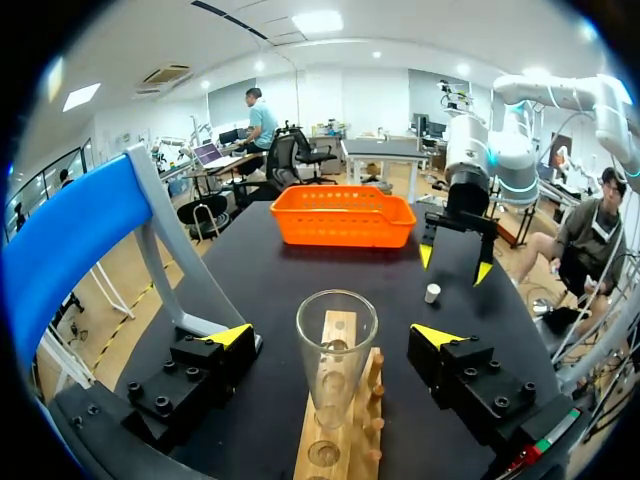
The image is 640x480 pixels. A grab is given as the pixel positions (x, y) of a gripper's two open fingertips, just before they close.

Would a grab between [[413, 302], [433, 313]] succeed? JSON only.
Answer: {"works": false, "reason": "misses"}

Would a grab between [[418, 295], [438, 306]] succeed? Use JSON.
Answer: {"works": true}

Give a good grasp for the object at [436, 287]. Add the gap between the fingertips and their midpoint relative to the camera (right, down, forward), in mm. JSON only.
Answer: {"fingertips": [[418, 293], [441, 302]], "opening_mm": 42, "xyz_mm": [161, 77, 308]}

